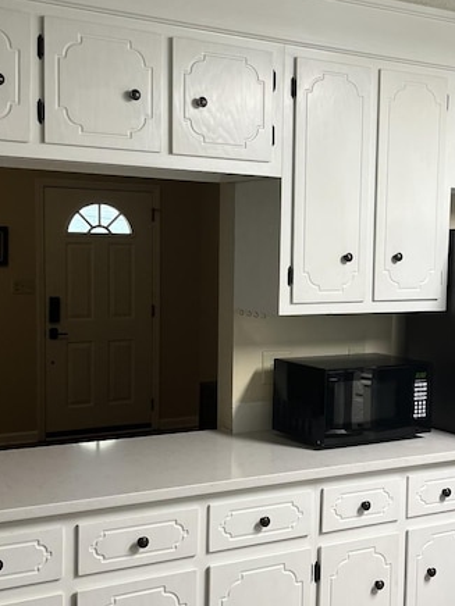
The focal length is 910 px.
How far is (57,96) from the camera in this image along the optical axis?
266 cm

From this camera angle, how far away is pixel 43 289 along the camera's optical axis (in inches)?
268

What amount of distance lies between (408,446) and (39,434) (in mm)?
4220

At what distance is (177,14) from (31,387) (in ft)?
14.7

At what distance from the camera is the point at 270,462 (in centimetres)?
295

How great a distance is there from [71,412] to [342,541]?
14.0ft

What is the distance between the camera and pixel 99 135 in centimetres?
273

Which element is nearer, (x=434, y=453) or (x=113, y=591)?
(x=113, y=591)

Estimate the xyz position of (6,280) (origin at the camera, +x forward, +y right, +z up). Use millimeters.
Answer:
(6708, -1579, 163)

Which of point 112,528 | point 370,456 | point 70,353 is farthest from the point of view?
point 70,353

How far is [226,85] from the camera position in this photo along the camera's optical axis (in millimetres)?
2912

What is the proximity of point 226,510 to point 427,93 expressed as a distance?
5.48 feet

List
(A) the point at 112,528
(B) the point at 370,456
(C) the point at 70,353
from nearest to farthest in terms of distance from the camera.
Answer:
(A) the point at 112,528
(B) the point at 370,456
(C) the point at 70,353

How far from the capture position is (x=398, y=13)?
10.6 ft

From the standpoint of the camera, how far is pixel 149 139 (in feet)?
9.19

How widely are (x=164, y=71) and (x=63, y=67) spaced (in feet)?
1.05

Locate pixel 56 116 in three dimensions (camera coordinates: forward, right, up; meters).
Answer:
(2.66, -0.49, 0.53)

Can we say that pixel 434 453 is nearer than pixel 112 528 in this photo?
No

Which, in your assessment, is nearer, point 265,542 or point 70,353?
point 265,542

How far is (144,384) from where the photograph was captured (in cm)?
717

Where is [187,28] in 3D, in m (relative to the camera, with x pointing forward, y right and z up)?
(2.85, -0.12, 0.85)

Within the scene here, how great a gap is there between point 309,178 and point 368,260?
37 cm

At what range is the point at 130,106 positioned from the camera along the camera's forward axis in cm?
277
